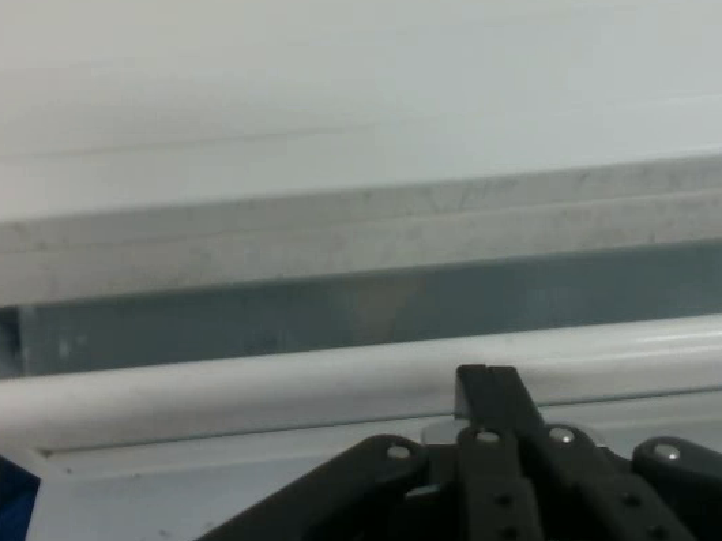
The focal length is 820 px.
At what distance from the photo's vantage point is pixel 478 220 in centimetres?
25.3

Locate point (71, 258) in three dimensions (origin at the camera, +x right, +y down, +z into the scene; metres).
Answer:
(-0.088, -0.004, 0.252)

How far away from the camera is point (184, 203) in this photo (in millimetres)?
236

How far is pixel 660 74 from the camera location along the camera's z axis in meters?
0.25

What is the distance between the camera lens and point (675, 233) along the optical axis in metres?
0.27

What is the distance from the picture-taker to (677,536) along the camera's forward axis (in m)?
0.10

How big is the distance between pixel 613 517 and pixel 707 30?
0.636 ft

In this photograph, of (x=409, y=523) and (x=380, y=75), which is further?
(x=380, y=75)

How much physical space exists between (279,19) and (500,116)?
0.253 ft

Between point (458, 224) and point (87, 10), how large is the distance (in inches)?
5.42

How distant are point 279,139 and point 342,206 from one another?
2.7 centimetres

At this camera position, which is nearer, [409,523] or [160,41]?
[409,523]

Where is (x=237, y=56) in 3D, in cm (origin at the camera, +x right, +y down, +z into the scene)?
(-3.8, -6.7, 25.6)

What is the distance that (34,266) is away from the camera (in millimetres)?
253

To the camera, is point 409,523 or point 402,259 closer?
point 409,523

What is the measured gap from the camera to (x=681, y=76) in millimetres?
247

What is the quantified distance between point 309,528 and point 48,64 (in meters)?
0.20

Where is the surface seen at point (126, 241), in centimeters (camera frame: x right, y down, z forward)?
(-7.1, -0.9, 24.7)

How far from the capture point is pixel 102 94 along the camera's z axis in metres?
0.25

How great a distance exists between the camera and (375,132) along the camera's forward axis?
0.24 m

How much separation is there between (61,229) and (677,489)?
0.594 ft
